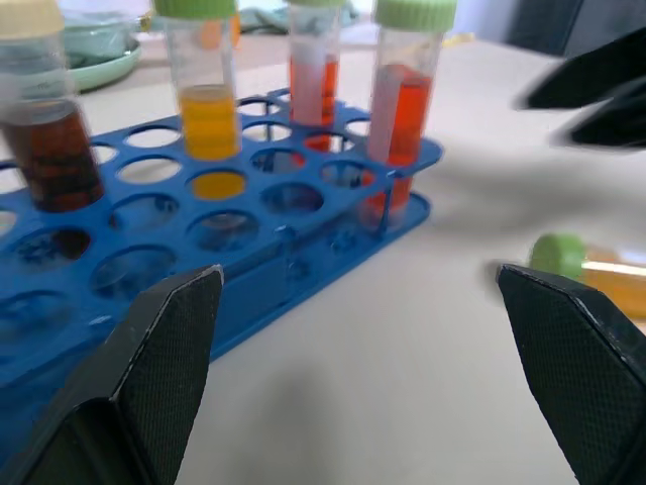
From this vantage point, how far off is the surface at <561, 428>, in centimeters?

7.5 cm

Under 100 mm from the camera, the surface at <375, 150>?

no

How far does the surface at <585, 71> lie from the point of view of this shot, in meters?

0.211 m

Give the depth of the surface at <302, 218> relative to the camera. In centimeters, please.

16.1 cm

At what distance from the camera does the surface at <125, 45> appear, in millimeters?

416 mm

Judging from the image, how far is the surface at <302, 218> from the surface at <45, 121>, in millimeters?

98 mm

